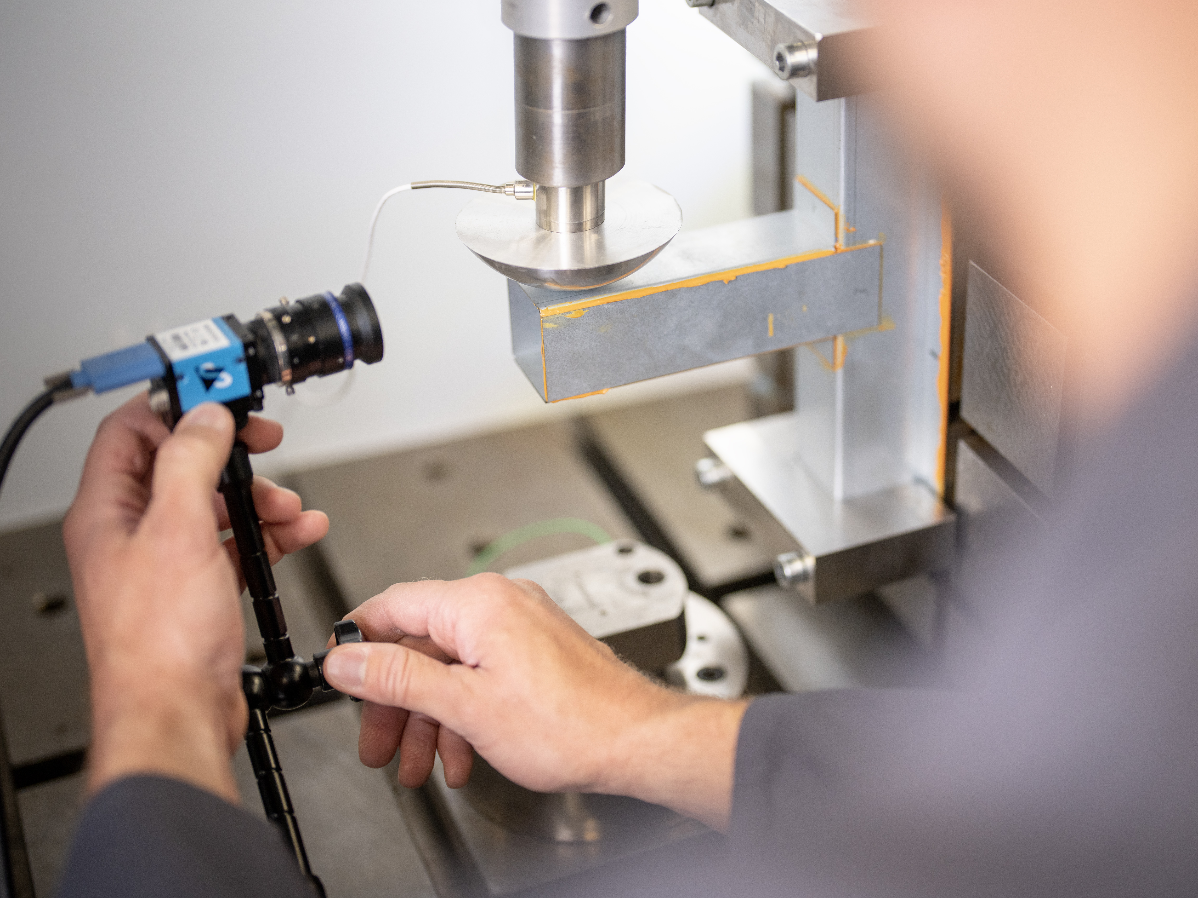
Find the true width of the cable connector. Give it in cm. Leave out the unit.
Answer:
1.5
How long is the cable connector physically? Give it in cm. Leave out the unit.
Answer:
4.8
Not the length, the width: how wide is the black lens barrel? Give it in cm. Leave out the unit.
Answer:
3.5
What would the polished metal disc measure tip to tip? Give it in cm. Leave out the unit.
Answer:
10.4
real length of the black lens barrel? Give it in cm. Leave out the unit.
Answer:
5.9
